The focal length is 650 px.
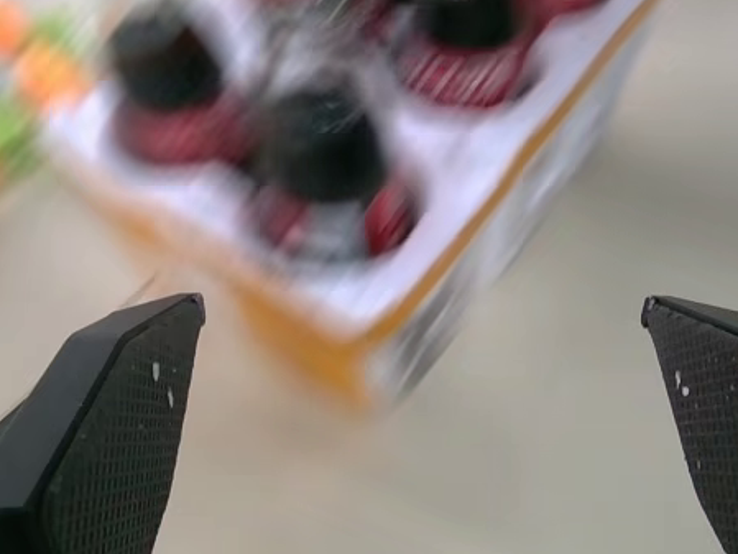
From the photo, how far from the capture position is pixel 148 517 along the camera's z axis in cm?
7.8

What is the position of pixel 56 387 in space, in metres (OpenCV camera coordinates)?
(-0.033, 0.012, 0.067)

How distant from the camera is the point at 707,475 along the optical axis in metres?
0.09

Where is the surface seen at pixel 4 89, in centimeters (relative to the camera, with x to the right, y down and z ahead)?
(-21.4, -11.0, 37.4)

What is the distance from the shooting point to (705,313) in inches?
3.49

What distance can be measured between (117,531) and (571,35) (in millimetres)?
237

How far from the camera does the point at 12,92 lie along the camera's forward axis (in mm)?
373

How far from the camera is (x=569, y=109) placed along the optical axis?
0.23m

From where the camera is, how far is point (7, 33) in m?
0.39

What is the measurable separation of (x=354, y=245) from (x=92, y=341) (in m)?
0.13

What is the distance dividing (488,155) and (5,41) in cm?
33.2

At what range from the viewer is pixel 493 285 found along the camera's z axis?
0.29 m

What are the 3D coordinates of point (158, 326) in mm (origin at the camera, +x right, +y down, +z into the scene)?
(-28, 6, 85)

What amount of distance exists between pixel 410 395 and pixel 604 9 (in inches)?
6.78

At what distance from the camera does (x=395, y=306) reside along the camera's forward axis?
0.20 meters

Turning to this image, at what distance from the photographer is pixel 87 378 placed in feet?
0.22

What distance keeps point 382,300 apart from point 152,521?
122 millimetres
